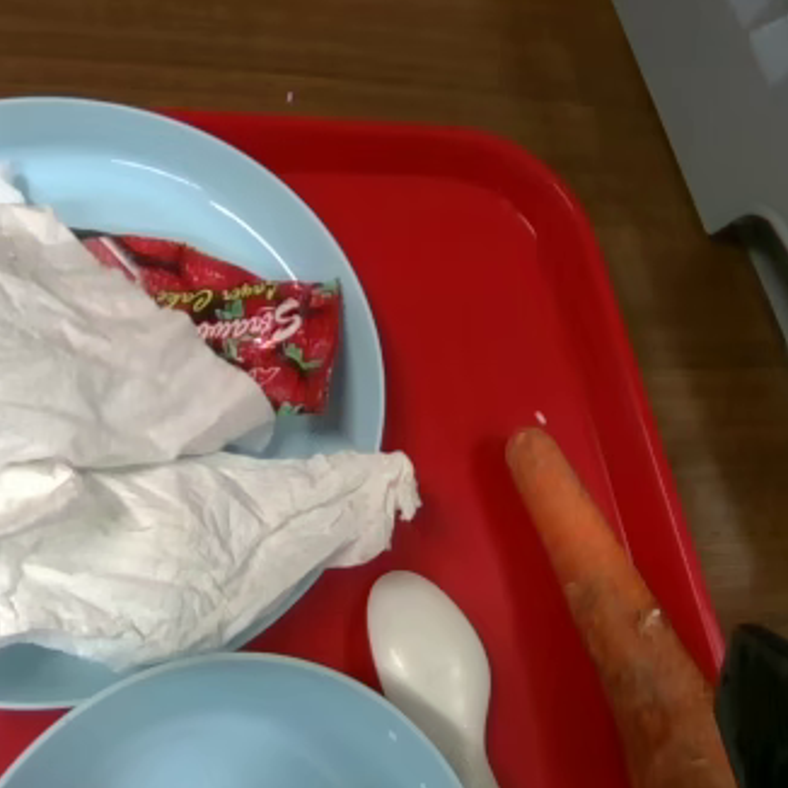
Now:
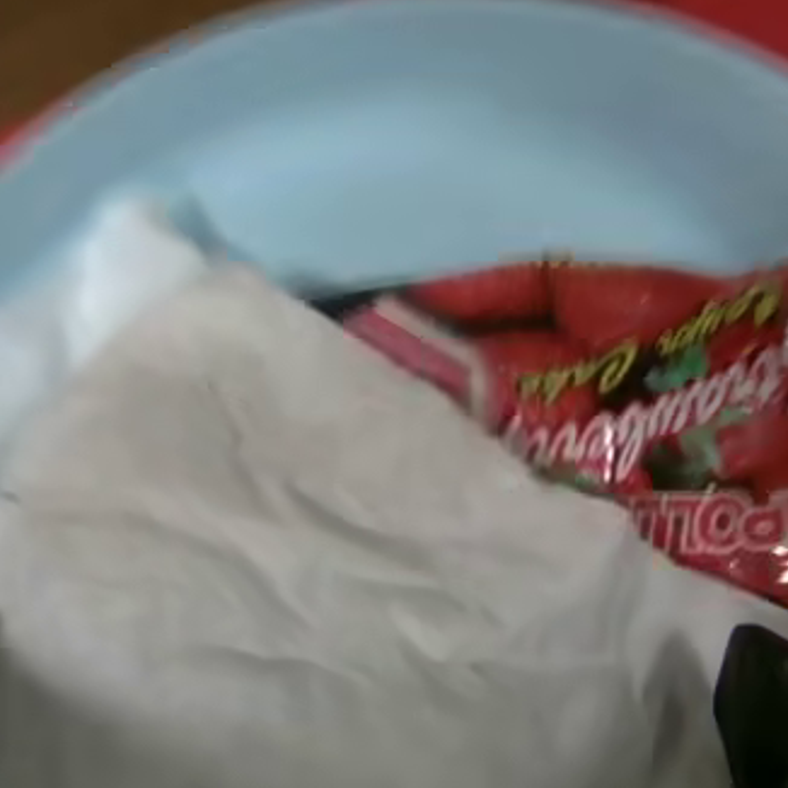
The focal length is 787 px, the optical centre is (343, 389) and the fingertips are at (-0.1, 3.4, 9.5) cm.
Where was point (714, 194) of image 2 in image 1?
[270, 248]
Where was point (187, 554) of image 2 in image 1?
out of view
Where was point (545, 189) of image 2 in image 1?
[197, 220]
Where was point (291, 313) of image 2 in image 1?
[59, 227]
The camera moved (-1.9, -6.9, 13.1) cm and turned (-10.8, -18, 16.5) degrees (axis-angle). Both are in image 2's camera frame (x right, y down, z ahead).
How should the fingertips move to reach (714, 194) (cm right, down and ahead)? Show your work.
Match in image 1: (270, 248)
Lens distortion: small
Corrected for the turn = (270, 248) rotated by (10.8, 18, -16.5) degrees = (458, 78)
Parallax in x = 458 - 714 = -256 px
Pixels from centre = 458 - 343 = 115 px
Depth = (focal length · move right - pixels from centre · move ahead) / parallax = (787 · (-1.9) - 115 · 13.1) / (-256) = (-1495.3 - 1506.5) / (-256) = -3001.8 / (-256) = 11.7 cm
Right of the camera = (x - centre x) · depth / focal length = (714 - 343) · 11.7 / 787 = 5.5 cm
Down from the camera = (y - centre y) · depth / focal length = (194 - 389) · 11.7 / 787 = -2.9 cm
Offset = (right, down, depth) - fingertips = (5.5, -2.9, 11.7) - (-0.1, 3.4, 9.5) = (5.6, -6.3, 2.2) cm
Would the fingertips close on that exact spot? no
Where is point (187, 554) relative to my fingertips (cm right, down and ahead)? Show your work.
Match in image 1: out of view, so can't triangulate
Estimated depth ≈ 10.1 cm
Right of the camera = (x - centre x) · depth / focal length = (187 - 343) · 10.1 / 787 = -2.0 cm
Down from the camera = (y - centre y) · depth / focal length = (554 - 389) · 10.1 / 787 = 2.1 cm
Offset = (right, down, depth) - fingertips = (-2.0, 2.1, 10.1) - (-0.1, 3.4, 9.5) = (-1.9, -1.3, 0.6) cm
Would the fingertips close on that exact spot? maybe
